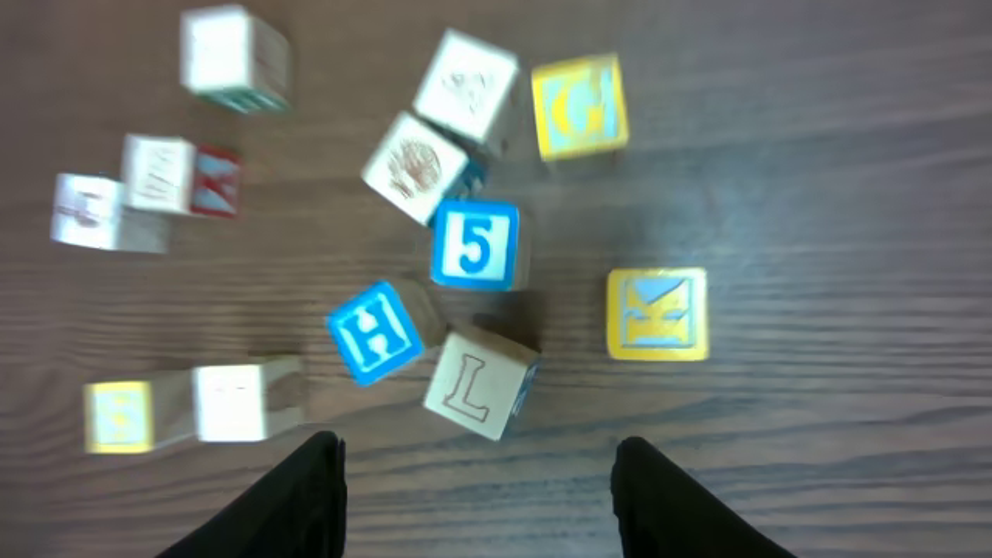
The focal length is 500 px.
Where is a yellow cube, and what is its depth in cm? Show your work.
Pixel: (656, 296)
Opposite edges: (608, 314), (706, 314)
Size in the image = 706 - 608 = 98 px
True size ≈ 3.0 cm
Depth = focal length · true size / size in the image = 500 · 3.0 / 98 = 15.3 cm
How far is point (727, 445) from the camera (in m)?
0.183
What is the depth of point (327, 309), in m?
0.223
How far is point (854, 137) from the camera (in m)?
0.174
